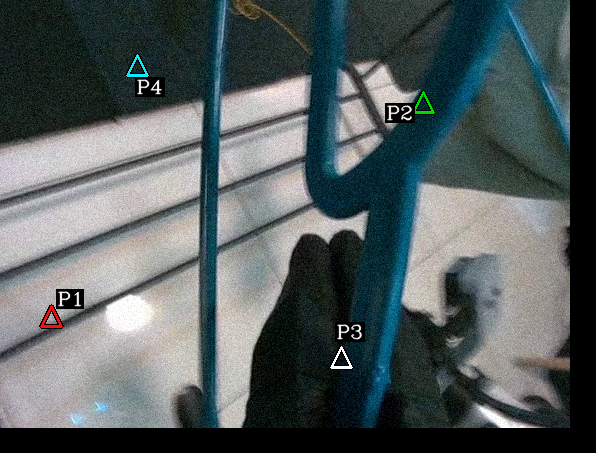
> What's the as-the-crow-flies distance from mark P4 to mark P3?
95.9 centimetres
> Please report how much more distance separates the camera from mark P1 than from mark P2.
66.0 centimetres
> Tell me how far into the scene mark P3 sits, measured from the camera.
6.6 centimetres
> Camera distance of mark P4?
90.2 centimetres
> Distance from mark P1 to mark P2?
80.5 centimetres
